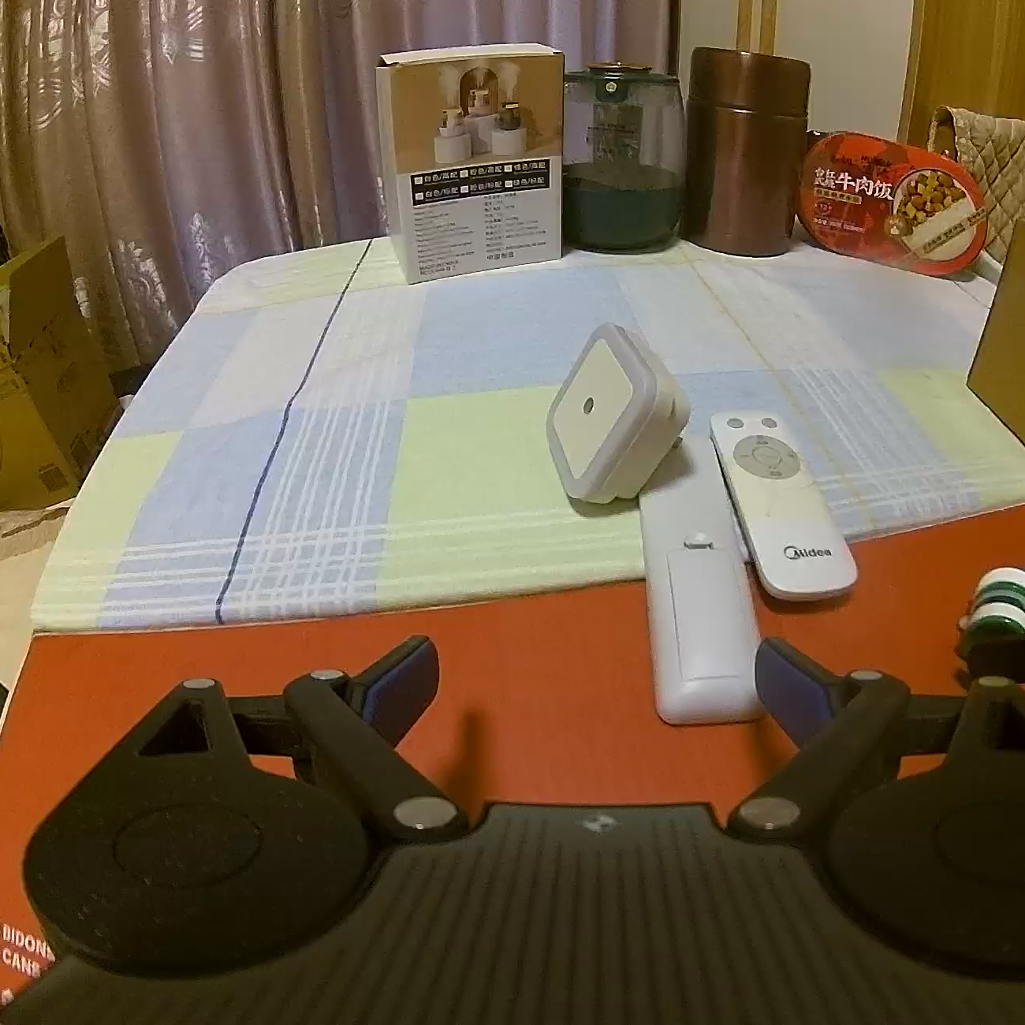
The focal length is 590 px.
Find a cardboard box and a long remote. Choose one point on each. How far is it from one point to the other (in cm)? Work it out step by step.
Cardboard box: pixel (466, 119), depth ≈ 35.8 cm
Long remote: pixel (702, 628), depth ≈ 19.6 cm
Difference in the image plane ≈ 34.8 cm
Depth difference = 35.8 - 19.6 = 16.2 cm
Total distance = √(difference in the image plane² + depth difference²) = √(34.8² + 16.2²) = 38.4 cm
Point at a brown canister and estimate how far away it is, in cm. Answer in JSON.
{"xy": [747, 101], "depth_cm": 40.7}
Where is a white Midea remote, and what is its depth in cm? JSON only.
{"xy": [803, 560], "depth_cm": 22.1}
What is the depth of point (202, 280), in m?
1.164
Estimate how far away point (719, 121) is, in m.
0.425
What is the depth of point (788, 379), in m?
0.343
